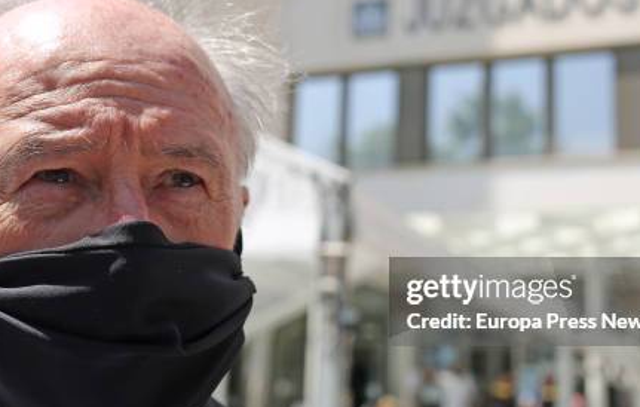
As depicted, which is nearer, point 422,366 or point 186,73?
point 186,73

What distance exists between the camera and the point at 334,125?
38.7 feet

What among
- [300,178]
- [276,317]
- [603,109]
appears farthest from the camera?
[603,109]

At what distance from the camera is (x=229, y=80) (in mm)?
1089

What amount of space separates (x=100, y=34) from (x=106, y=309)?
0.30m

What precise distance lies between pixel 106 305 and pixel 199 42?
393 mm

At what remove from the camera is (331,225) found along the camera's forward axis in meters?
3.72

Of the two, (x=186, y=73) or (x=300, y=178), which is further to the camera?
(x=300, y=178)

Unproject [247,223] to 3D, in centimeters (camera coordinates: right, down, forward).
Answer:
(-29, 8, 365)

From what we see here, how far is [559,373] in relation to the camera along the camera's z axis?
5063 mm

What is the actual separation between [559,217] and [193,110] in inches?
189

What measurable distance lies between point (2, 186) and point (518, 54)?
10.7 meters

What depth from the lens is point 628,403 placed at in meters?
9.37

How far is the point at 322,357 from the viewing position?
3.84 m

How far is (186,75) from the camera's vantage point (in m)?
0.97

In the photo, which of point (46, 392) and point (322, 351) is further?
point (322, 351)

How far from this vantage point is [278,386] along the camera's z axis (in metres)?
10.4

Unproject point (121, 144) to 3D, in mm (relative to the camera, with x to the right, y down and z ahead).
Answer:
(-191, -56, 878)

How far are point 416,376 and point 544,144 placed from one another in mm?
3154

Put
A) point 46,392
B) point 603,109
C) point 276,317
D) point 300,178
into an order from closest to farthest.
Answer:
point 46,392 → point 300,178 → point 276,317 → point 603,109

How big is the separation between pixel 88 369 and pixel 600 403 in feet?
20.6

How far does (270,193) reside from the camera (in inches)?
144

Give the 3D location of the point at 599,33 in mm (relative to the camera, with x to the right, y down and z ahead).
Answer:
(3243, -1976, 10699)
